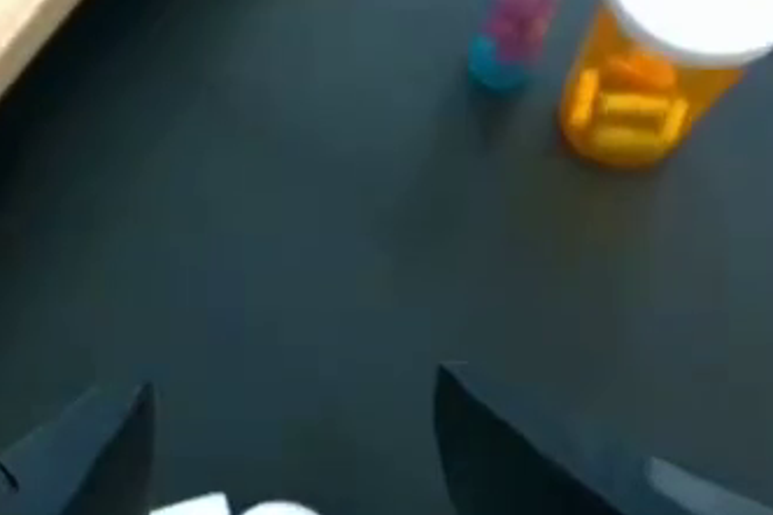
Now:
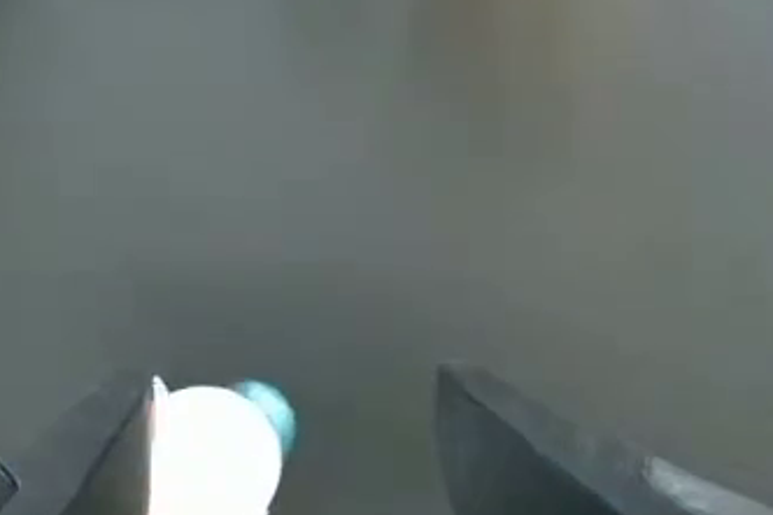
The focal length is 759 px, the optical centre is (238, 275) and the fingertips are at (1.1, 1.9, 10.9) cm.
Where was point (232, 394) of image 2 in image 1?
[298, 509]
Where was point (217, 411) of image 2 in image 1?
out of view
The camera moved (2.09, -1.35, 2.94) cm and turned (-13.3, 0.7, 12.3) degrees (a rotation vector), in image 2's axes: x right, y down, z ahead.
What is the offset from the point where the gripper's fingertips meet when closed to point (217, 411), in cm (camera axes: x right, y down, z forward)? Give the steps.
Match in image 1: out of view, so can't triangulate
Depth by eye ≈ 14.3 cm
Right of the camera = (x - centre x) · depth / focal length = (217 - 238) · 14.3 / 759 = -0.4 cm
Down from the camera = (y - centre y) · depth / focal length = (411 - 275) · 14.3 / 759 = 2.6 cm
Offset = (right, down, depth) - fingertips = (-0.4, 2.6, 14.3) - (1.1, 1.9, 10.9) = (-1.5, 0.7, 3.4) cm
Between the fingers? no
